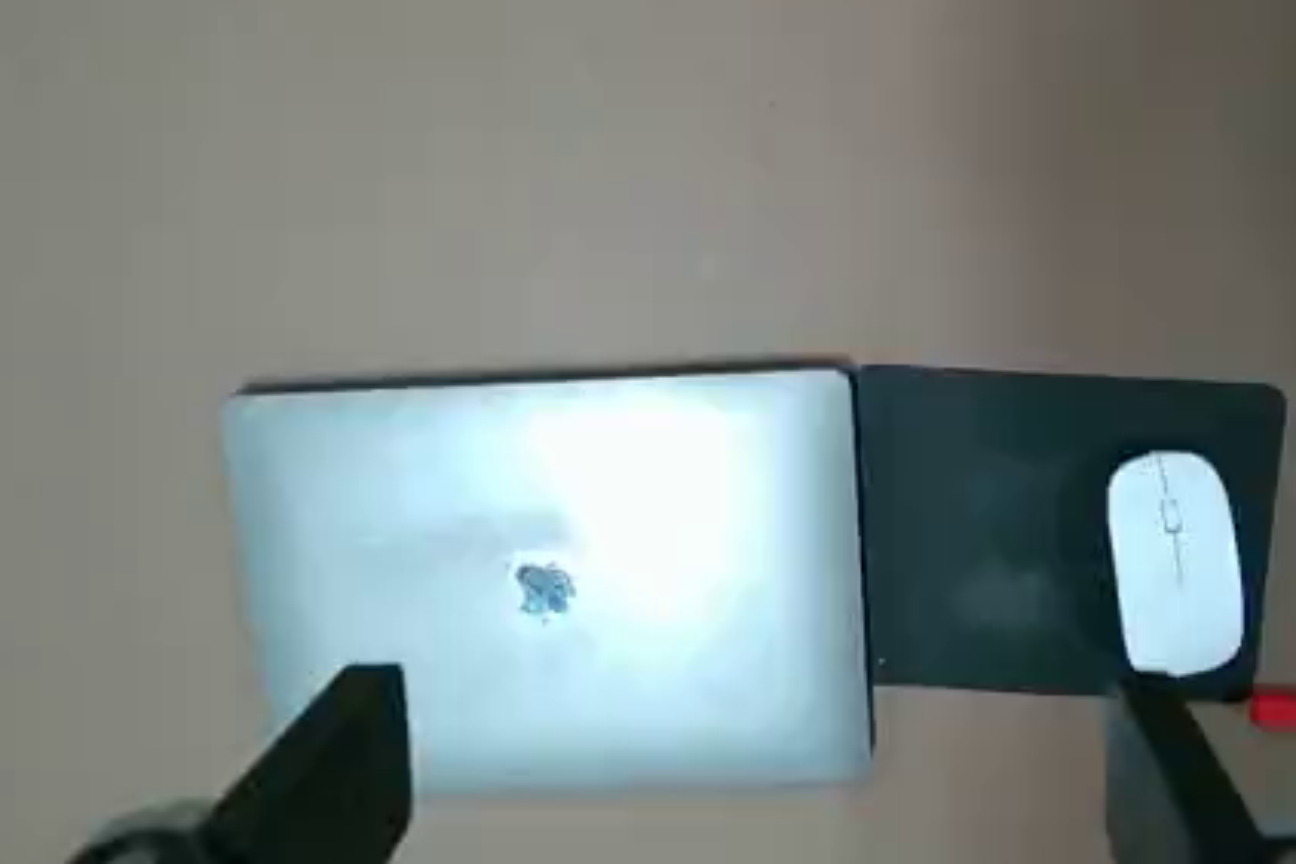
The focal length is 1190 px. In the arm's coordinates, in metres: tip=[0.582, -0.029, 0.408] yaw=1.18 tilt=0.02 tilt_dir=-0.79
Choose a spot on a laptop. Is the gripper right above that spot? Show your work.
Laptop: at (602, 571)
Where the gripper would land: (832, 280)
Gap right in the image ≈ -0.113 m
Gap up in the image ≈ -0.142 m
Image right, in the arm's axes = (cos(yaw), sin(yaw)) = (cos(1.18), sin(1.18)) = (0.381, 0.925)
Image up, in the arm's axes = (-sin(yaw), cos(yaw)) = (-0.925, 0.381)
Move = gap right × image right + gap up × image up = -0.113 × (0.381, 0.925) + (-0.142) × (-0.925, 0.381) = (0.088, -0.159) m
Goal = tip + move = (0.582, -0.029) + (0.088, -0.159) = (0.670, -0.188) m
Distance to move = √(0.088² + (-0.159)²) = 0.182 m
Lined up (within 0.02 m)? 0.182 ≥ 0.02, so no
